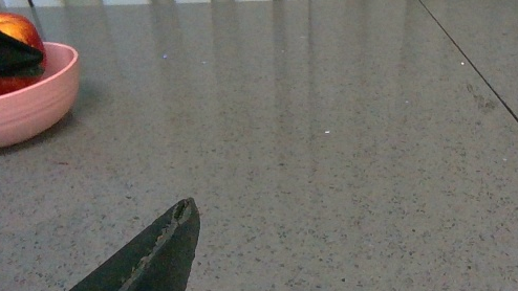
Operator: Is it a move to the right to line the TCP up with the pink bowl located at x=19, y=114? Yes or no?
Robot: no
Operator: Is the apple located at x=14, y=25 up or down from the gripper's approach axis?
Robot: down
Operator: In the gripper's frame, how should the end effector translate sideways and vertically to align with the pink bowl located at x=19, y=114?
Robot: 0.236 m left and 0.087 m down
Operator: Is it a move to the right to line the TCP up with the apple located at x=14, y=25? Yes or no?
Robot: no
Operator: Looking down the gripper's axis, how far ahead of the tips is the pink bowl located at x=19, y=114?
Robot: about 0.193 m
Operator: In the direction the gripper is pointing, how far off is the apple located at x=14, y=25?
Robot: about 0.254 m
